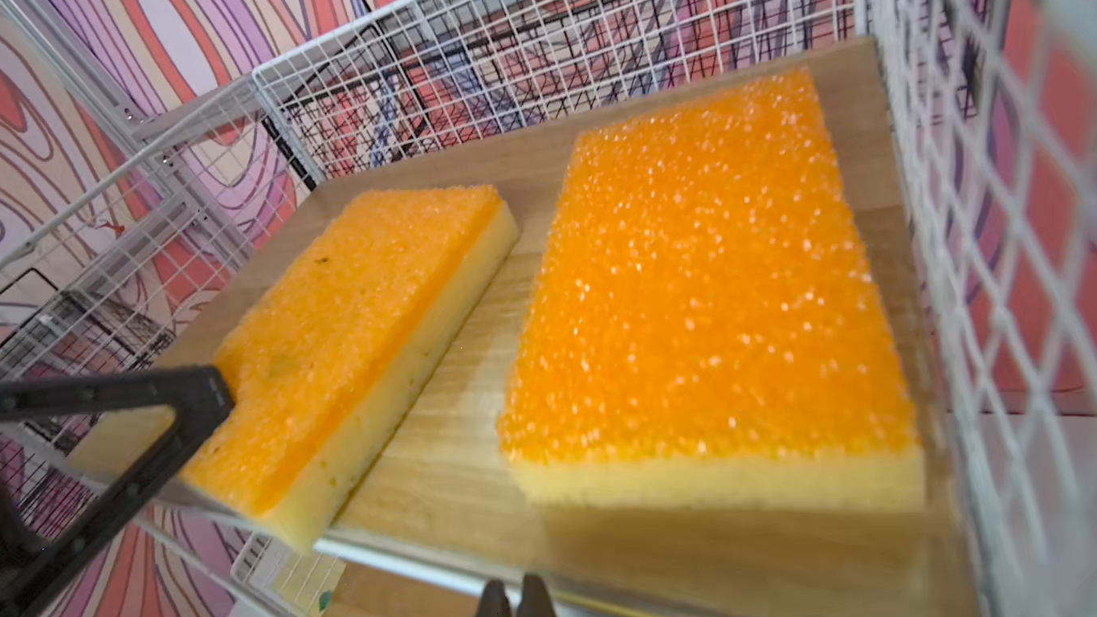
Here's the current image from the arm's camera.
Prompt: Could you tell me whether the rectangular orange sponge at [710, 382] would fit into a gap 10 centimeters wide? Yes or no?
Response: Yes

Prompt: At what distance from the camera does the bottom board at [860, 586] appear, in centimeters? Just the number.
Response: 8.2

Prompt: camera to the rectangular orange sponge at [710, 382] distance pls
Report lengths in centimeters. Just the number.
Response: 9.5

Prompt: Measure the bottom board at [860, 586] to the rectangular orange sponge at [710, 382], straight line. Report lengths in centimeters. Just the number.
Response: 3.5

